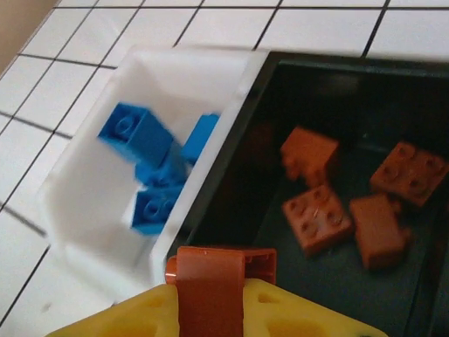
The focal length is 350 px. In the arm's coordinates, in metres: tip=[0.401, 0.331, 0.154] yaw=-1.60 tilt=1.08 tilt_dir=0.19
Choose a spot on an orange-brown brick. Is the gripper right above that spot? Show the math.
Orange-brown brick: at (218, 281)
Going straight down, the gripper lands at: (209, 302)
Error right in the picture ≈ 0.008 m
Error up in the picture ≈ 0.002 m
Picture right, in the arm's axes = (cos(yaw), sin(yaw)) = (cos(-1.60), sin(-1.60)) = (-0.029, -1.000)
Picture up, in the arm's axes = (-sin(yaw), cos(yaw)) = (1.000, -0.029)
Move = error right × picture right + error up × picture up = 0.008 × (-0.029, -1.000) + 0.002 × (1.000, -0.029) = (0.002, -0.008) m
New position = tip + move = (0.401, 0.331) + (0.002, -0.008) = (0.403, 0.323) m
Length of the move = √(0.002² + (-0.008)²) = 0.008 m
Lined up (within 0.02 m)? 0.008 < 0.02, so yes
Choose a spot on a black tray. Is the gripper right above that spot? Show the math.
Black tray: at (342, 101)
Going straight down, the gripper lands at: (209, 302)
Error right in the picture ≈ 0.056 m
Error up in the picture ≈ 0.127 m
Picture right, in the arm's axes = (cos(yaw), sin(yaw)) = (cos(-1.60), sin(-1.60)) = (-0.029, -1.000)
Picture up, in the arm's axes = (-sin(yaw), cos(yaw)) = (1.000, -0.029)
Move = error right × picture right + error up × picture up = 0.056 × (-0.029, -1.000) + 0.127 × (1.000, -0.029) = (0.125, -0.060) m
New position = tip + move = (0.401, 0.331) + (0.125, -0.060) = (0.526, 0.271) m
Length of the move = √(0.125² + (-0.060)²) = 0.139 m
Lined up (within 0.02 m)? 0.139 ≥ 0.02, so no
